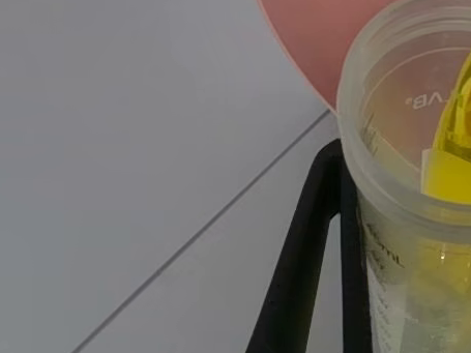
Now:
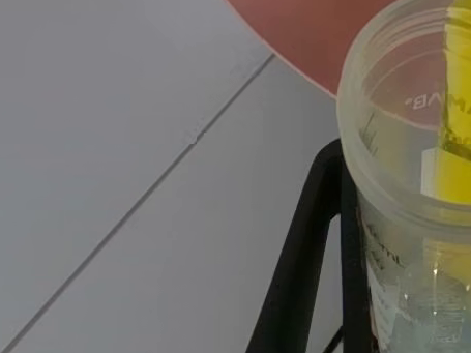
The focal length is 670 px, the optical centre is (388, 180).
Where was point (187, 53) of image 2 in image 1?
[242, 107]
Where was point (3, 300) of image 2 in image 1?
[41, 336]
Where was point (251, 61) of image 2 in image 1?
[300, 120]
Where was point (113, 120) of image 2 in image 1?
[166, 166]
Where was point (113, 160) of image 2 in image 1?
[161, 206]
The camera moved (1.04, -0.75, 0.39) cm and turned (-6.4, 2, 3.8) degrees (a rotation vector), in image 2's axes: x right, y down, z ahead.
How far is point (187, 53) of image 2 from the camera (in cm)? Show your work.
Same point in image 1: (242, 107)
Lens distortion: small
With the camera's turn undone = (242, 107) rotated by (6.4, -2, -3.8) degrees = (207, 40)
Shift in x = 207 - 187 = 20 px
Pixels from centre = 207 - 388 = -181 px
Depth = (focal length · move right - pixels from centre · move ahead) / shift = (670 · 1.04 - (-181) · 0.39) / 20 = (696.8 - (-70.59)) / 20 = 767.39 / 20 = 38.4 cm
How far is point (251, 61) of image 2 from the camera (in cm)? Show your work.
Same point in image 1: (300, 120)
Lens distortion: small
With the camera's turn undone = (300, 120) rotated by (6.4, -2, -3.8) degrees = (268, 50)
Shift in x = 268 - 251 = 17 px
Pixels from centre = 268 - 388 = -120 px
Depth = (focal length · move right - pixels from centre · move ahead) / shift = (670 · 1.04 - (-120) · 0.39) / 17 = (696.8 - (-46.8)) / 17 = 743.6 / 17 = 43.7 cm
